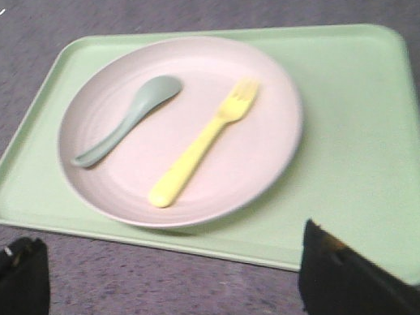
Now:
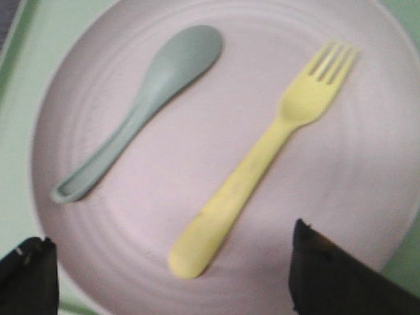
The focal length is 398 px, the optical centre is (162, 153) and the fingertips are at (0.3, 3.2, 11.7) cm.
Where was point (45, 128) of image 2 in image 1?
[68, 126]
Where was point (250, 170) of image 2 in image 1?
[200, 143]
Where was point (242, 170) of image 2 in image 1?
[195, 143]
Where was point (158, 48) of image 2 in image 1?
[141, 87]
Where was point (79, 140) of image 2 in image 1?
[89, 138]
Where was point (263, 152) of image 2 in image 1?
[208, 134]
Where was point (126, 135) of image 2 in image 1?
[121, 133]
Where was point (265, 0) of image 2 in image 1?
[207, 62]
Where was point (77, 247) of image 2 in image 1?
[88, 190]
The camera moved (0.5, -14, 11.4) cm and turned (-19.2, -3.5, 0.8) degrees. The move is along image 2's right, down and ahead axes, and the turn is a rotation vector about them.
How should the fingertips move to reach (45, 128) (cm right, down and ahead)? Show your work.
Same point in image 1: (68, 126)
Lens distortion: small
Corrected for the turn = (68, 126) rotated by (19.2, 3.5, -0.8) degrees = (85, -14)
Parallax in y = -14 - 128 = -142 px
Pixels from centre = -14 - 153 = -167 px
Depth = (focal length × move down - pixels from centre × move ahead) / parallax = (398 × (-14) - (-167) × 11.4) / (-142) = (-5572 - (-1903.8)) / (-142) = -3668.2 / (-142) = 25.8 cm
Right of the camera = (x - centre x) × depth / focal length = (45 - 162) × 25.8 / 398 = -7.6 cm
Down from the camera = (y - centre y) × depth / focal length = (128 - 153) × 25.8 / 398 = -1.6 cm
From the fingertips = (right, down, depth) - fingertips = (-7.6, -1.6, 25.8) - (0.3, 3.2, 11.7) = (-7.9, -4.8, 14.1) cm
Between the fingers? no
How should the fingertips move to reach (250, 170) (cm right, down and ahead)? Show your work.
Same point in image 1: (200, 143)
Lens distortion: small
Corrected for the turn = (200, 143) rotated by (19.2, 3.5, -0.8) degrees = (227, 2)
Parallax in y = 2 - 170 = -168 px
Pixels from centre = 2 - 153 = -151 px
Depth = (focal length × move down - pixels from centre × move ahead) / parallax = (398 × (-14) - (-151) × 11.4) / (-168) = (-5572 - (-1721.4)) / (-168) = -3850.6 / (-168) = 22.9 cm
Right of the camera = (x - centre x) × depth / focal length = (250 - 162) × 22.9 / 398 = 5.1 cm
Down from the camera = (y - centre y) × depth / focal length = (170 - 153) × 22.9 / 398 = 1.0 cm
From the fingertips = (right, down, depth) - fingertips = (5.1, 1.0, 22.9) - (0.3, 3.2, 11.7) = (4.8, -2.2, 11.2) cm
Between the fingers? no
